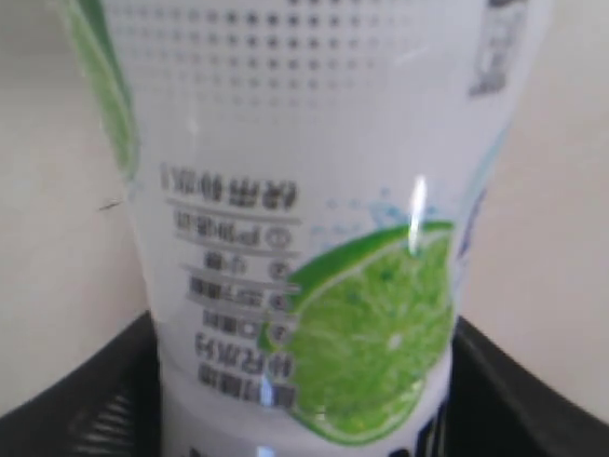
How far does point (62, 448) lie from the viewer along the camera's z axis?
2.65 inches

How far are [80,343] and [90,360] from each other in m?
0.207

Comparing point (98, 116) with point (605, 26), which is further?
point (605, 26)

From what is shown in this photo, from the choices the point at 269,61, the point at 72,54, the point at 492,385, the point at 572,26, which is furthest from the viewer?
the point at 572,26

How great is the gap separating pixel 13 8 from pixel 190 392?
0.243 meters

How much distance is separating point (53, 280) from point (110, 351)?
202mm

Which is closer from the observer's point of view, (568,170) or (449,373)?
(449,373)

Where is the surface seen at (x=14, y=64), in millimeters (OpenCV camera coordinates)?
(-140, -80, 257)

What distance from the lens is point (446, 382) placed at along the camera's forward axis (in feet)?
0.341

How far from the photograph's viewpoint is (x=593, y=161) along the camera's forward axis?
12.23 inches

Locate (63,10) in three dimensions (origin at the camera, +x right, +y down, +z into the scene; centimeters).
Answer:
(-11.7, -10.6, 25.6)

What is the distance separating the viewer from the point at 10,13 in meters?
0.254

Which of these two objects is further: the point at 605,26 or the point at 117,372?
the point at 605,26

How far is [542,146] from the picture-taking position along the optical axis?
304 mm

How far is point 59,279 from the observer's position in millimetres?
274

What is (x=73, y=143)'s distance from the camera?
0.266 meters

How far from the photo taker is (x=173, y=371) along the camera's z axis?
9.3 cm

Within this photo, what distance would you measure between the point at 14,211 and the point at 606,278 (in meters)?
0.332

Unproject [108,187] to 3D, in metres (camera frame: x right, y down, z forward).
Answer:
(-0.100, -0.021, 0.271)

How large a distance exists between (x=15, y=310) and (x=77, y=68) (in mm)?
125

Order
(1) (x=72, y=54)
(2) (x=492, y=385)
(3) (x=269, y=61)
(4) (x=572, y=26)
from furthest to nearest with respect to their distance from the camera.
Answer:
(4) (x=572, y=26) > (1) (x=72, y=54) > (2) (x=492, y=385) > (3) (x=269, y=61)

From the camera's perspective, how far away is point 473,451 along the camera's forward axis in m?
0.095

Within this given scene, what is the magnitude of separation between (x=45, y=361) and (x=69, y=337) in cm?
1.7
